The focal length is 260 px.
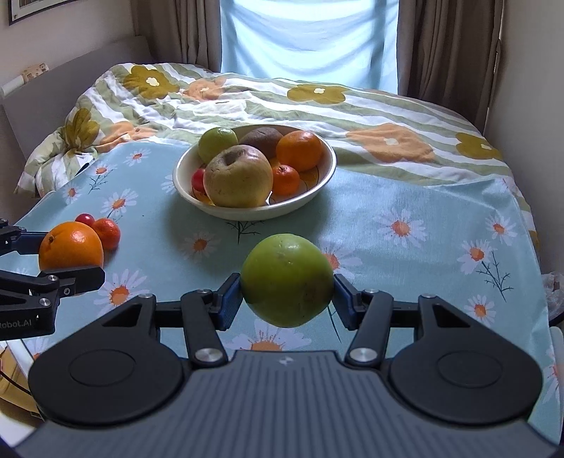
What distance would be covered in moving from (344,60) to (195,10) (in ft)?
3.12

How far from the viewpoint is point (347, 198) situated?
0.30m

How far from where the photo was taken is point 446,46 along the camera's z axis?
36.27 inches

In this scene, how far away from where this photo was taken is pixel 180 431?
1.27 inches

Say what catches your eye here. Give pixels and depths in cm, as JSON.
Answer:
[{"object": "green apple", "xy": [287, 278], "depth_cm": 11.1}]

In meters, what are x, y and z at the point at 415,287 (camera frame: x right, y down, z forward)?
(0.118, 0.063, 0.211)

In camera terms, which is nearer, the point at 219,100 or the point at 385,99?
the point at 385,99

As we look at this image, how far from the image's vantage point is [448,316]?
73 millimetres

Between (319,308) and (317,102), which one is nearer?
(319,308)

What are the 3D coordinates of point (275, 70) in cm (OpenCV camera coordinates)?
(-5.7, -91.0, 145.0)

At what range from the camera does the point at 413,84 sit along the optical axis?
1179 millimetres

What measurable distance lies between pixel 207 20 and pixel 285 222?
5.252 feet

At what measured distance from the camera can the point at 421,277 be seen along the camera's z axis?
0.22 meters

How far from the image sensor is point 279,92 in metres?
1.06

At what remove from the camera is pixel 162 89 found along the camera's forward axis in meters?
1.10

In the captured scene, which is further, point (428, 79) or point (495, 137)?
point (428, 79)

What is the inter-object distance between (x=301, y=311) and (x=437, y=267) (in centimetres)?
18.1

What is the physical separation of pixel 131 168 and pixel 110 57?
1.33 meters
